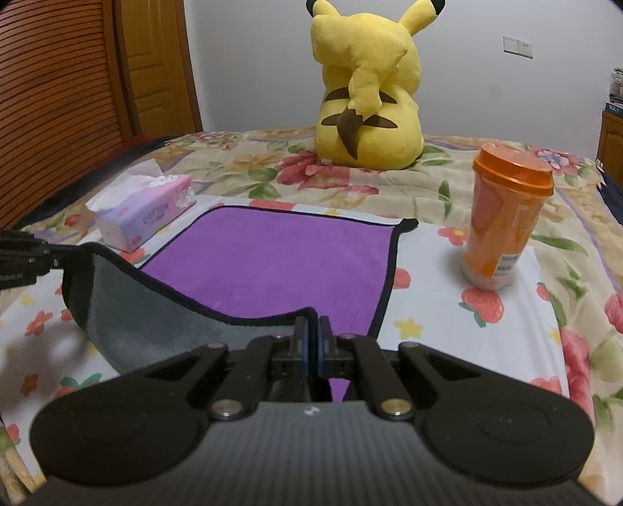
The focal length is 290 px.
3D dist point (451, 117) to point (220, 119) = 1.47 m
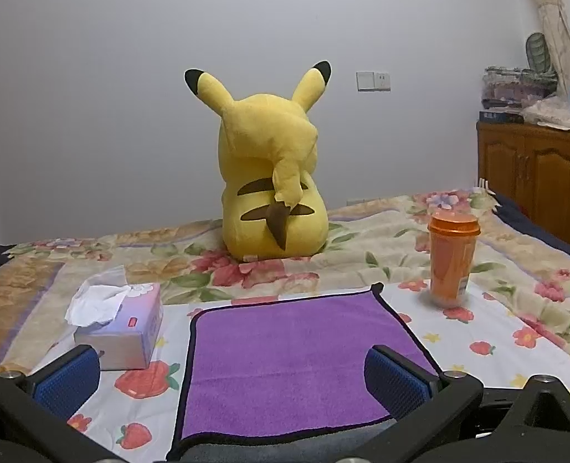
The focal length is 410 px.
3D dist point (290, 417) to point (345, 393) = 0.07 m
